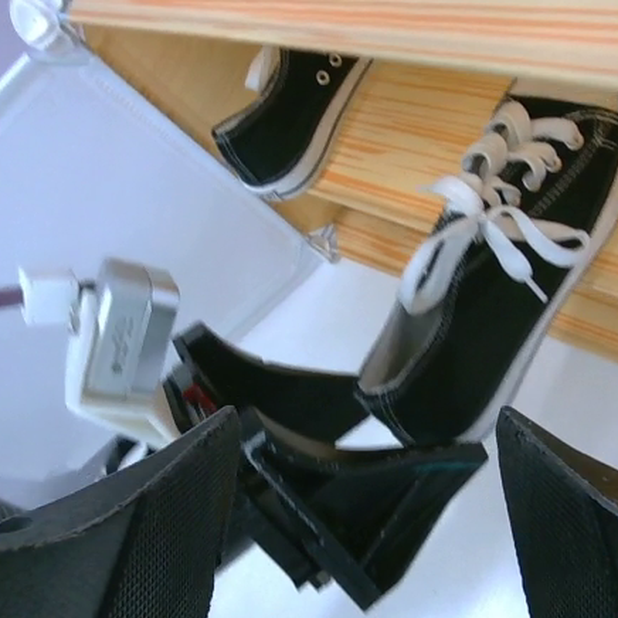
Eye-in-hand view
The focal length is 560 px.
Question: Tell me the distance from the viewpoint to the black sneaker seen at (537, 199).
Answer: ~28.4 cm

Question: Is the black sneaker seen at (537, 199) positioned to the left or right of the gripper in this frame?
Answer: Right

